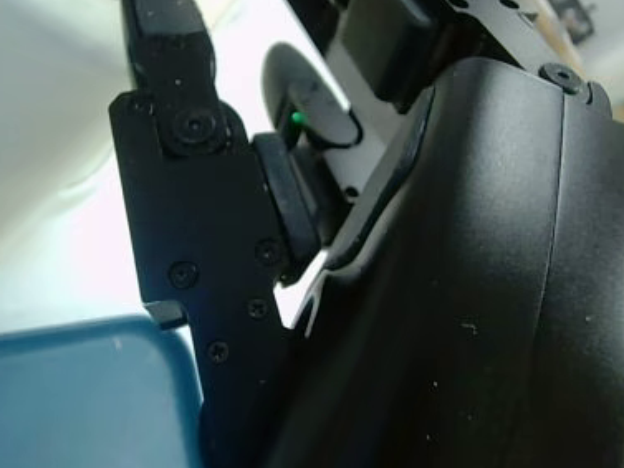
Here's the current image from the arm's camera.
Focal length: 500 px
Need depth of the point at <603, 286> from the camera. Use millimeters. Roughly 62 millimeters.
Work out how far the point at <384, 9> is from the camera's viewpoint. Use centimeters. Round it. That's 9 centimeters.
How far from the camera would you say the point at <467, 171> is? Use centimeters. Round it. Depth: 6 centimeters.
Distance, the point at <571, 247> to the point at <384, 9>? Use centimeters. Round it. Somewhere around 6 centimeters.
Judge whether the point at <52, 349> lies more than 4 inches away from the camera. yes
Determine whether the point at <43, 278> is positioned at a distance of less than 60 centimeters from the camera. yes
